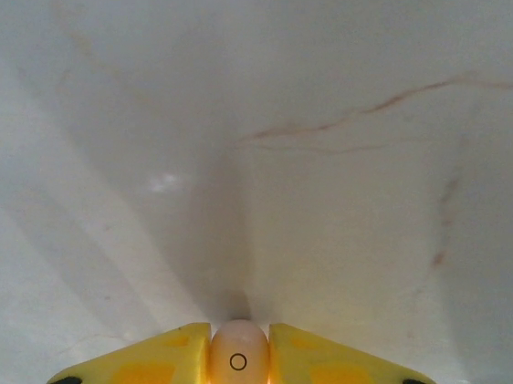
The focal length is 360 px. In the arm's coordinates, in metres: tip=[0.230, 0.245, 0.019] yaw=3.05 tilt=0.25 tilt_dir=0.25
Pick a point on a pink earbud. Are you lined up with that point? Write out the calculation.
Pink earbud: pixel (238, 366)
Where the gripper would land: (240, 341)
Offset right in the image ≈ 0.002 m
Offset up in the image ≈ 0.001 m
Image right, in the arm's axes = (cos(yaw), sin(yaw)) = (cos(3.05), sin(3.05)) = (-0.996, 0.091)
Image up, in the arm's axes = (-sin(yaw), cos(yaw)) = (-0.091, -0.996)
Move = offset right * image right + offset up * image up = 0.002 * (-0.996, 0.091) + 0.001 * (-0.091, -0.996) = (-0.002, -0.001) m
Target = tip + move = (0.230, 0.245) + (-0.002, -0.001) = (0.228, 0.244) m
Length of the move = sqrt((-0.002)^2 + (-0.001)^2) = 0.002 m
Lined up (within 0.02 m)? 0.002 < 0.02, so yes
